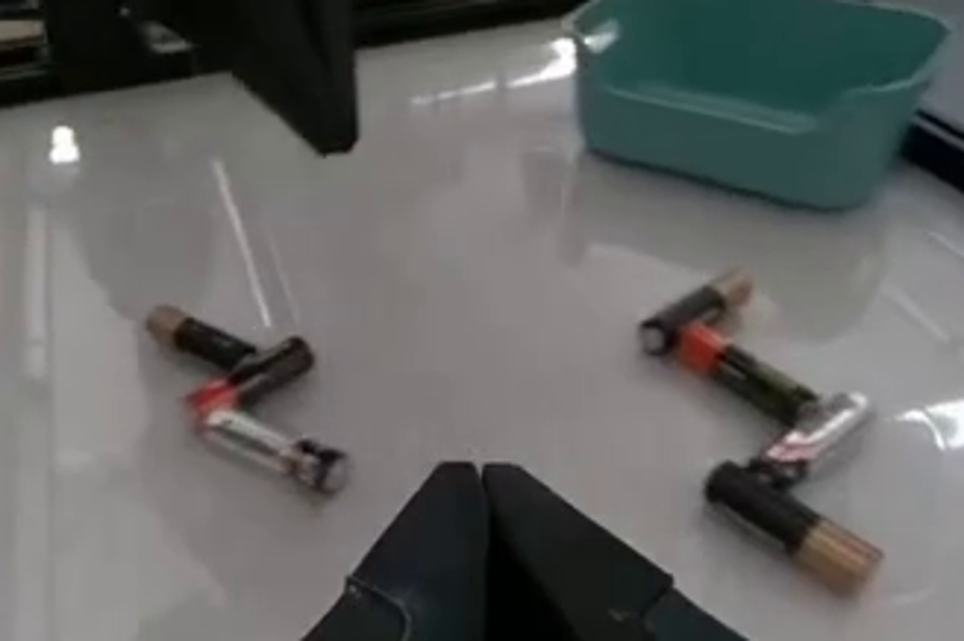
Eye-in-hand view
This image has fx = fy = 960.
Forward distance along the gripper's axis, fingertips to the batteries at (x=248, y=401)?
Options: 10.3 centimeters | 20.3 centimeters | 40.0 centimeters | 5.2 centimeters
20.3 centimeters
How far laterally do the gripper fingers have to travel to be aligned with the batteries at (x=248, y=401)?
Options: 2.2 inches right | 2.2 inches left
2.2 inches left
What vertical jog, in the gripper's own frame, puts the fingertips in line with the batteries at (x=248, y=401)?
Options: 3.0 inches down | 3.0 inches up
3.0 inches down
